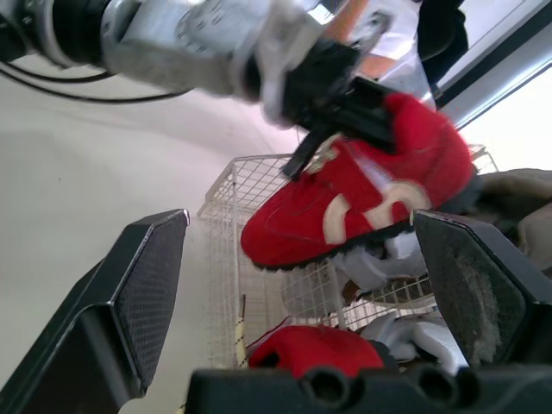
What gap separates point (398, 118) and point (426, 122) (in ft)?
0.047

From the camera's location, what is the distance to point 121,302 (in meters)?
0.061

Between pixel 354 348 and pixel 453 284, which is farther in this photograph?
pixel 354 348

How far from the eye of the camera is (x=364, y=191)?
7.59 inches

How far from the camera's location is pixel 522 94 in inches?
39.80

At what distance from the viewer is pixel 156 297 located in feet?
0.252

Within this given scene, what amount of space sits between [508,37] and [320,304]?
1048 mm

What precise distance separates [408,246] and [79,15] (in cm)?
25.9

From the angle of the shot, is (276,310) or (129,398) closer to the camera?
(129,398)

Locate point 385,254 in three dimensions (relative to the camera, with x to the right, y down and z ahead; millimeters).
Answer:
(76, 35, 235)

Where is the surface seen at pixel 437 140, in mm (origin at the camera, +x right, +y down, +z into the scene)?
(85, -33, 176)

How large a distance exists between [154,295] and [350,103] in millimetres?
157

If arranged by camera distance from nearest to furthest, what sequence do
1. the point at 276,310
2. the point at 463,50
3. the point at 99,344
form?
1. the point at 99,344
2. the point at 276,310
3. the point at 463,50

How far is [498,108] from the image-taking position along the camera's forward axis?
3.476 ft

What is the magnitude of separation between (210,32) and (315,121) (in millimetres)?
80

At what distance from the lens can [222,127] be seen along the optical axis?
1.496 ft

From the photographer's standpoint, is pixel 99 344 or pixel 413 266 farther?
pixel 413 266

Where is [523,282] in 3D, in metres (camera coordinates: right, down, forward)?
(0.045, 0.014, 0.060)

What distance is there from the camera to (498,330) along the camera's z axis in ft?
0.210

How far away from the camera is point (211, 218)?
1.235 ft

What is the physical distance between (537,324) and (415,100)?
153 mm

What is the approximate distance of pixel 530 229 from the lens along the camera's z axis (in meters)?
0.185

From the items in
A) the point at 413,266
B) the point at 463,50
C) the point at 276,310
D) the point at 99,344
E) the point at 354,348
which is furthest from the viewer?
the point at 463,50
